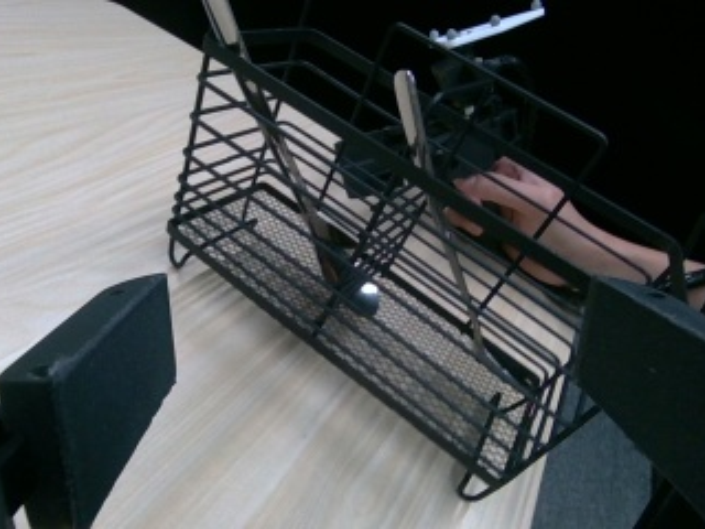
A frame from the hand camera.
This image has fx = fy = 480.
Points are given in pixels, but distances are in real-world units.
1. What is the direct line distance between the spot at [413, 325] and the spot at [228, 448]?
approx. 13.4 cm
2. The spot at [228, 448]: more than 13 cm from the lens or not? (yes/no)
yes
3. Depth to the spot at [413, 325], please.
approx. 29.3 cm
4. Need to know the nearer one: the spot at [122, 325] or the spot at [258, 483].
the spot at [122, 325]
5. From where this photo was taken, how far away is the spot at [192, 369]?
approx. 22.4 cm
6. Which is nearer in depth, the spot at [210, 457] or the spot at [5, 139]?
the spot at [210, 457]
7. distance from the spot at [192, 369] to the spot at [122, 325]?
approx. 16.0 cm
